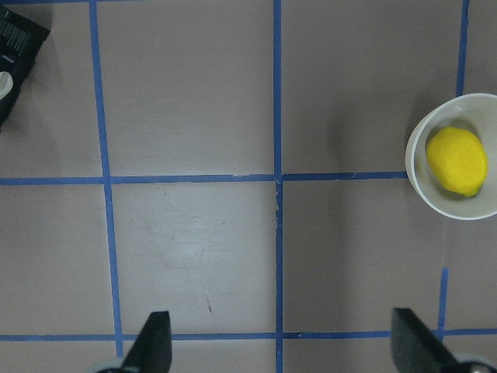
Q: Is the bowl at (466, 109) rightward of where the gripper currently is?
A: yes
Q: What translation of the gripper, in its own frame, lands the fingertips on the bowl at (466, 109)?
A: 265 mm right / 125 mm up / 314 mm forward
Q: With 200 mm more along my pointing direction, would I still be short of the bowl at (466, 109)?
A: yes
